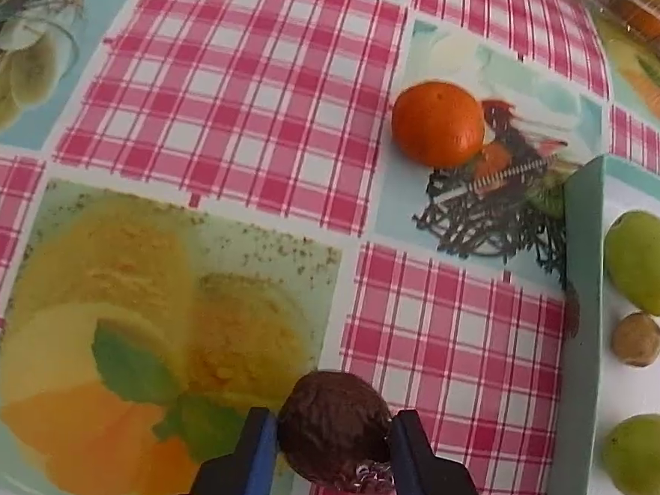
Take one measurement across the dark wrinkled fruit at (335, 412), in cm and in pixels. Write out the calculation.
Physical span ≈ 3.3 cm
Opposite edges: (335, 371), (335, 487)
Apparent span = 487 − 371 = 116 px
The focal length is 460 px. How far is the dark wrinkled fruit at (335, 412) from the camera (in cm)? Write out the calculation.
Distance = focal length × physical span ÷ apparent span = 460 × 3.3 ÷ 116 = 13.1 cm
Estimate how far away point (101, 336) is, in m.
0.14
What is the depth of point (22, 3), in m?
0.15
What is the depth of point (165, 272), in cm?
14.9
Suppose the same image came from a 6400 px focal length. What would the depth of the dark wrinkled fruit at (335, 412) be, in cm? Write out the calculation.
Distance = focal length × physical span ÷ apparent span = 6400 × 3.3 ÷ 116 = 182.1 cm
